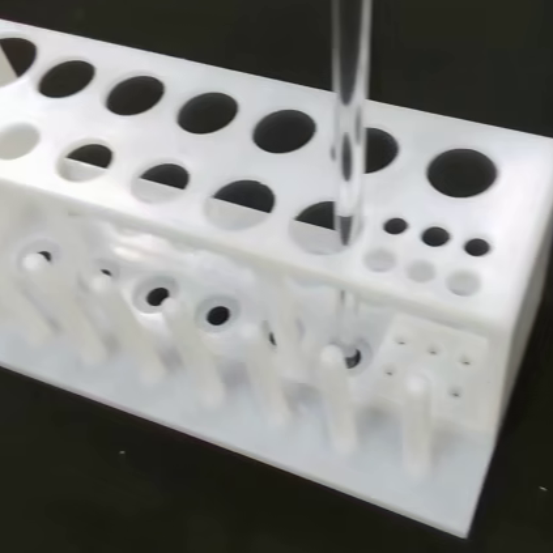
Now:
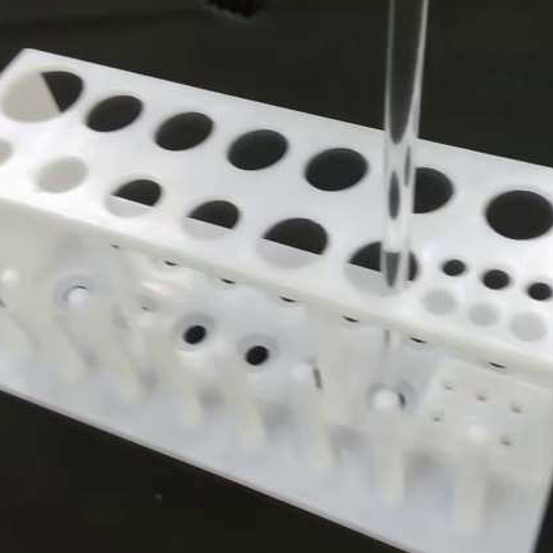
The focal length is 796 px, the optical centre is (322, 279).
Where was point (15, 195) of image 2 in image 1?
out of view
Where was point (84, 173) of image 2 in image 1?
[37, 139]
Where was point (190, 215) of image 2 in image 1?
[141, 177]
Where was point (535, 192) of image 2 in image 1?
[477, 150]
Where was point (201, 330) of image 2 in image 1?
[165, 291]
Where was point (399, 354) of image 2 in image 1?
[354, 312]
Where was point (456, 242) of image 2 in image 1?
[399, 201]
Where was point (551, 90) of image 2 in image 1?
[509, 49]
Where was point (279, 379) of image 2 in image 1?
[234, 339]
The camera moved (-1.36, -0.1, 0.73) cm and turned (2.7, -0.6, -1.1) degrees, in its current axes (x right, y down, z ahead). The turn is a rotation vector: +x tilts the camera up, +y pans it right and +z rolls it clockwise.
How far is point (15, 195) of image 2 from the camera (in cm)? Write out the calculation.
Match in image 1: out of view, so can't triangulate
Depth ≈ 26.2 cm
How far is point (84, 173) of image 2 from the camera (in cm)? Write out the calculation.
Match in image 1: (37, 139)
Lens distortion: small
Corrected for the turn = (37, 139) rotated by (-2.7, 0.6, 1.1) degrees = (51, 173)
Parallax in x = 51 - 84 = -33 px
Pixels from centre = 51 - 322 = -271 px
Depth = (focal length × move right - pixels from centre × move ahead) / parallax = (796 × (-1.36) - (-271) × 0.73) / (-33) = (-1082.56 - (-197.83)) / (-33) = -884.73 / (-33) = 26.8 cm
